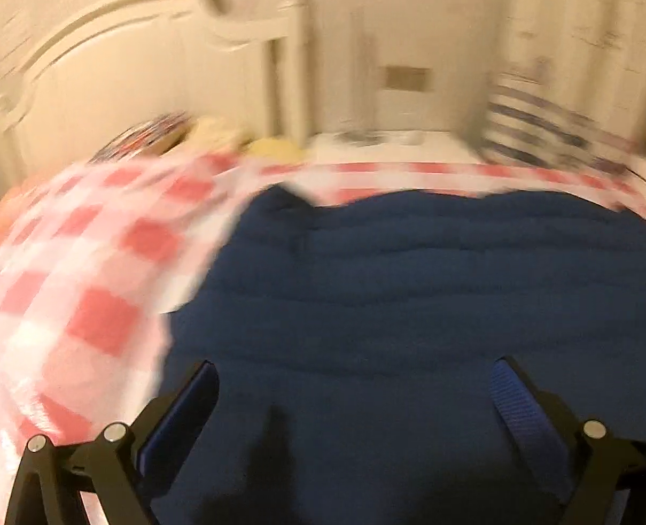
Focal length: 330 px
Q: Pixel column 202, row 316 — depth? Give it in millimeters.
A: 183 millimeters
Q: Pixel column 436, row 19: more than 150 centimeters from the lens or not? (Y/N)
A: N
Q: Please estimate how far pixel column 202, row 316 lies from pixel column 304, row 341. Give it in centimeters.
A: 6.3 centimeters
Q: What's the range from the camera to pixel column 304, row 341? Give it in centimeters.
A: 17.0 centimeters
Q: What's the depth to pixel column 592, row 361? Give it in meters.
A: 0.133 meters
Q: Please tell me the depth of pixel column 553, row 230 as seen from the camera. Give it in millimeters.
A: 226 millimeters
